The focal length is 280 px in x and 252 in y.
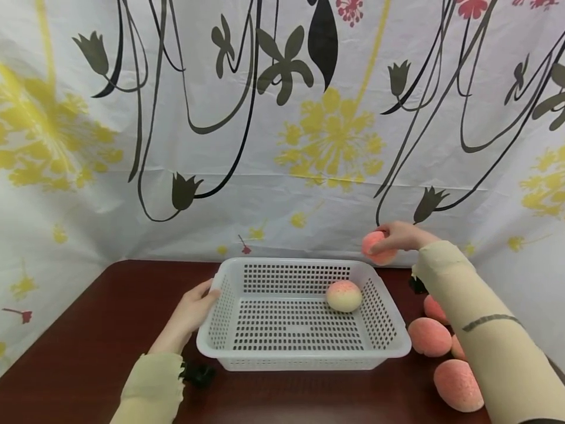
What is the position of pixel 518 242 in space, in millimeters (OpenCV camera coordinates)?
(563, 81, 641)

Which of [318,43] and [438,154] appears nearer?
[318,43]

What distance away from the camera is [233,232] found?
73.4 centimetres

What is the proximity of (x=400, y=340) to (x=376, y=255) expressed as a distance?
0.175 m

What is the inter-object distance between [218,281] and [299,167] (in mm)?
328

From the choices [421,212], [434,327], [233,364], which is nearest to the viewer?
[233,364]

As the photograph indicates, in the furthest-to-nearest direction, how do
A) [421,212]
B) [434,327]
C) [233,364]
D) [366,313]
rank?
[421,212] > [366,313] > [434,327] > [233,364]

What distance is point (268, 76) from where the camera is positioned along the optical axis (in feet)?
1.801

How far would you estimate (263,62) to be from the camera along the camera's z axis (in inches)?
21.02

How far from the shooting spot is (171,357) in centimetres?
40.0

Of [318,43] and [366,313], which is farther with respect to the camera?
[366,313]

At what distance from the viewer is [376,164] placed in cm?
63.8

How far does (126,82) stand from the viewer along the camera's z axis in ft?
1.732

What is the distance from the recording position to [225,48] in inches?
19.94

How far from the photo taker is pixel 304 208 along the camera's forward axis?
70.4cm

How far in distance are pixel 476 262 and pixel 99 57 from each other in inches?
39.14

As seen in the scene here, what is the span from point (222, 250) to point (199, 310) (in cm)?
29.0

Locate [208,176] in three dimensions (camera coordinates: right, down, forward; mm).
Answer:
(-164, -89, 636)

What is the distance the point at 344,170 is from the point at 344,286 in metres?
0.293

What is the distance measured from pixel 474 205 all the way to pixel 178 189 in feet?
2.404

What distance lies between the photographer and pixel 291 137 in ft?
2.018

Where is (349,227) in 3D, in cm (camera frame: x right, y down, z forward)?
(17.2, 4.3, 70.9)

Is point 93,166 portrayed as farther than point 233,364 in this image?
Yes
